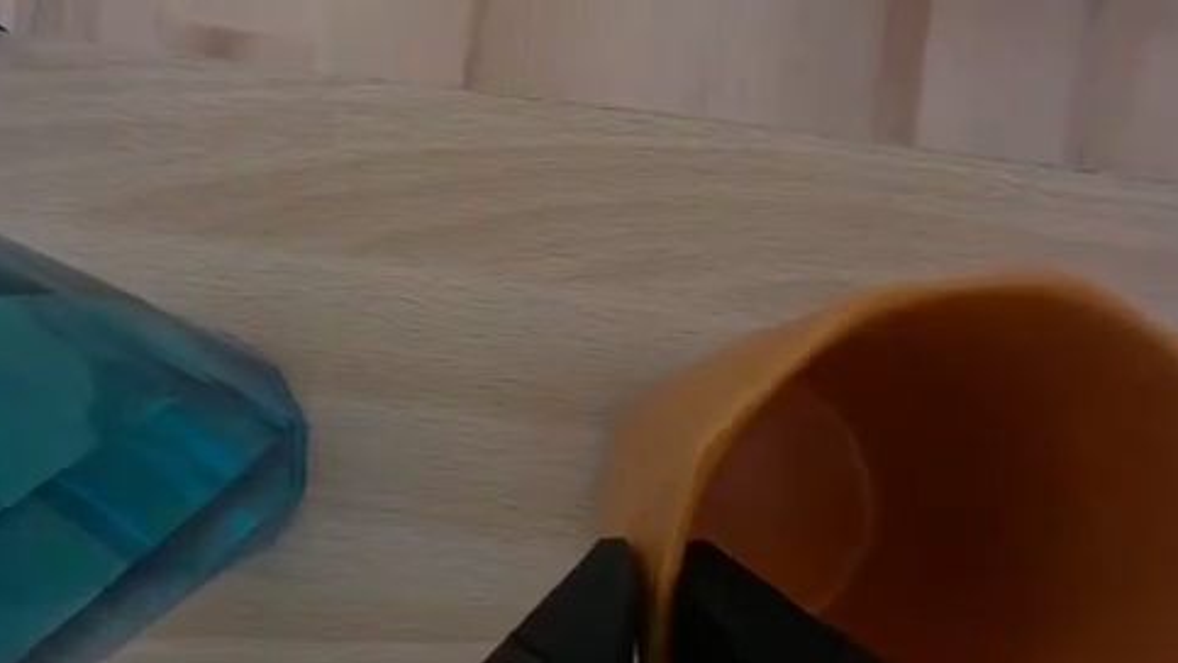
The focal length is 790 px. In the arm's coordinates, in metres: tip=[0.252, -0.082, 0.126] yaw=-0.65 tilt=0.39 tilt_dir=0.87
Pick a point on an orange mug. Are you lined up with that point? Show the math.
Orange mug: at (962, 452)
Where the gripper would land: (615, 537)
Error right in the image ≈ 0.066 m
Error up in the image ≈ 0.019 m
Image right, in the arm's axes = (cos(yaw), sin(yaw)) = (cos(-0.65), sin(-0.65)) = (0.796, -0.605)
Image up, in the arm's axes = (-sin(yaw), cos(yaw)) = (0.605, 0.796)
Move = error right × image right + error up × image up = 0.066 × (0.796, -0.605) + 0.019 × (0.605, 0.796) = (0.064, -0.025) m
Target = tip + move = (0.252, -0.082) + (0.064, -0.025) = (0.316, -0.107) m
Length of the move = √(0.064² + (-0.025)²) = 0.069 m
Lined up (within 0.02 m)? 0.069 ≥ 0.02, so no
